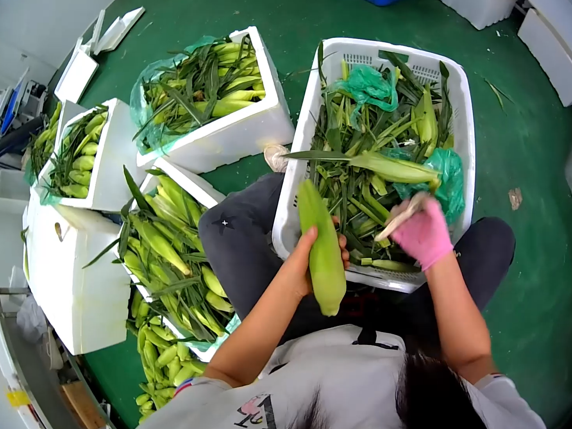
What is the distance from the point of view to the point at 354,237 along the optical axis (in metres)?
0.65

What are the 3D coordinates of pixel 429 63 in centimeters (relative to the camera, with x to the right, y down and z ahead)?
(45.9, -45.7, 53.7)

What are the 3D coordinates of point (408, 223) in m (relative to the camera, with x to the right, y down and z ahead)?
(0.253, 0.020, 0.451)

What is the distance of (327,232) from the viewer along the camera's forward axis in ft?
1.22

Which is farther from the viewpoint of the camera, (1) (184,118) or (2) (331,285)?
(1) (184,118)

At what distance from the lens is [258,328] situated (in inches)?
14.32

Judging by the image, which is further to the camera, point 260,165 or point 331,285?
point 260,165

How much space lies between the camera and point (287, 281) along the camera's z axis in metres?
0.38

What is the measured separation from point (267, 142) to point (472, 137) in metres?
0.73

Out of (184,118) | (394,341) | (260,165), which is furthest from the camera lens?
(260,165)

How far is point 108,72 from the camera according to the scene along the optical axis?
1.49 metres

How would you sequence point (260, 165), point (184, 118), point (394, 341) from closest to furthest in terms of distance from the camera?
point (394, 341) → point (184, 118) → point (260, 165)

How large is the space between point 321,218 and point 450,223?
375mm

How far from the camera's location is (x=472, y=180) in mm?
464

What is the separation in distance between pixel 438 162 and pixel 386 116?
23.2 cm

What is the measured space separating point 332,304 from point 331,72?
704mm

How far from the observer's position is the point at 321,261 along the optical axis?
374 mm

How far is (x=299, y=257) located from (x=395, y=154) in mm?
421

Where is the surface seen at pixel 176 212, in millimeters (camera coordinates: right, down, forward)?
(-369, -5, 750)

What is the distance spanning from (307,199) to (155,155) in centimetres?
66.7

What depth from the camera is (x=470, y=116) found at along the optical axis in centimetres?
46.9

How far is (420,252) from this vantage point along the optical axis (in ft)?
1.23
